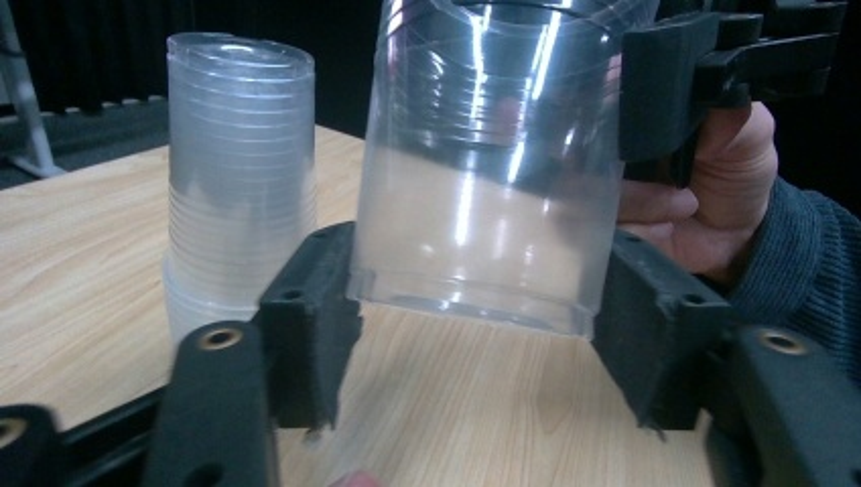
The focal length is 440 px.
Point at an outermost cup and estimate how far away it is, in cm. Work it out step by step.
Pixel: (492, 177)
Endpoints: (367, 128), (620, 170)
Size in the image = sqrt((620 - 367)^2 + (170 - 128)^2) = 256 px
True size ≈ 4.9 cm
Distance from the camera = focal length * true size / size in the image = 440 * 4.9 / 256 = 8.4 cm
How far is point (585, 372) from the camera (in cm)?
31.7
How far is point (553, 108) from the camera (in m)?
0.078
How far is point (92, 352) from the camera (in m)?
0.253
